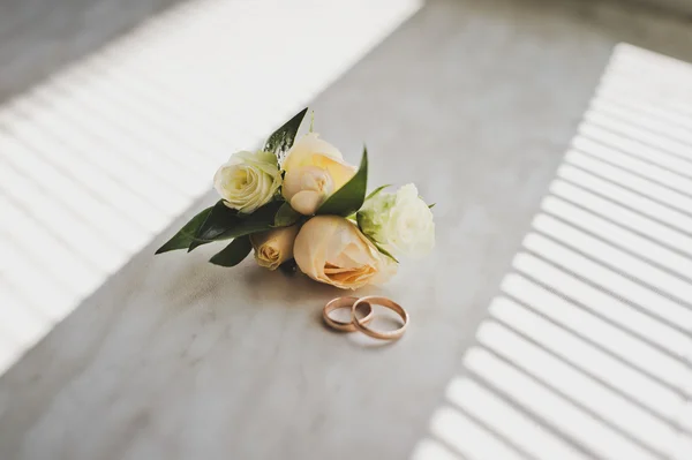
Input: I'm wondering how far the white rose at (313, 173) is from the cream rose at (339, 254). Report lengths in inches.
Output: 1.2
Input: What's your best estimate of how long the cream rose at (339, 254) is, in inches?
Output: 1.5
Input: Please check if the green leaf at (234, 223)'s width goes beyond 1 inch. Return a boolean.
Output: false
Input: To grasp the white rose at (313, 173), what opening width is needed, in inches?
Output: 1.1
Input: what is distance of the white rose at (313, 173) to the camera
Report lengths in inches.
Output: 16.7
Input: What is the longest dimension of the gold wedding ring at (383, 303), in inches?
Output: 0.8
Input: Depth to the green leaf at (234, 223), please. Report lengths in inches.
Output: 17.0
